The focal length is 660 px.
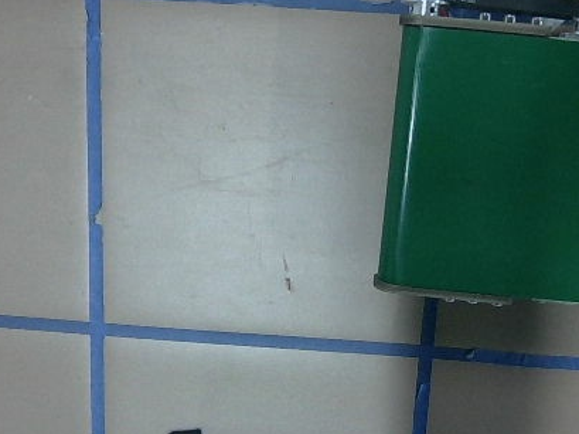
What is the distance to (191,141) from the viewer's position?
0.456 metres

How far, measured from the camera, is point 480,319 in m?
0.460

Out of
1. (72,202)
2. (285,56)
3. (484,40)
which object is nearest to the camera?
(484,40)

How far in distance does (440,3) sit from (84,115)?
0.252m

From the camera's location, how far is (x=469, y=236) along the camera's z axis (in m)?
0.373

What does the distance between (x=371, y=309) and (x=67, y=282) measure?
0.723ft

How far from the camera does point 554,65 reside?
1.144 ft

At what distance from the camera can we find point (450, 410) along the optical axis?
47.8cm

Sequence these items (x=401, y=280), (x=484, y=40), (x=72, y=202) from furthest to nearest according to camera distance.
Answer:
(x=72, y=202), (x=401, y=280), (x=484, y=40)

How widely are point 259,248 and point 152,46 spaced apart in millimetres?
155

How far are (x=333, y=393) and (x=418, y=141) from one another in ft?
0.703

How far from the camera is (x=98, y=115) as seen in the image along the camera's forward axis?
0.460m

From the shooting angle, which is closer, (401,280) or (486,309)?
(401,280)

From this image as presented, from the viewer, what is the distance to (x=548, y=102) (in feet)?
1.160

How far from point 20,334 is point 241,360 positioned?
0.538 feet

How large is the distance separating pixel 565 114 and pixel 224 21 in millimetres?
224

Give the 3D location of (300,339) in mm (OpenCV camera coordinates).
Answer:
(9, 89, 480)

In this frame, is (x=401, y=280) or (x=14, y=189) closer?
(x=401, y=280)

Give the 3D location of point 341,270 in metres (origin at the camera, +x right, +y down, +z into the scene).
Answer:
(0.037, 0.038, 0.465)

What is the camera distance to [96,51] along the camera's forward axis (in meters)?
0.450

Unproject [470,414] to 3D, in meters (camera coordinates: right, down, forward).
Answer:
(0.133, 0.146, 0.477)

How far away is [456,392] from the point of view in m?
0.474

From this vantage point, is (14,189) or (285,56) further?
(14,189)
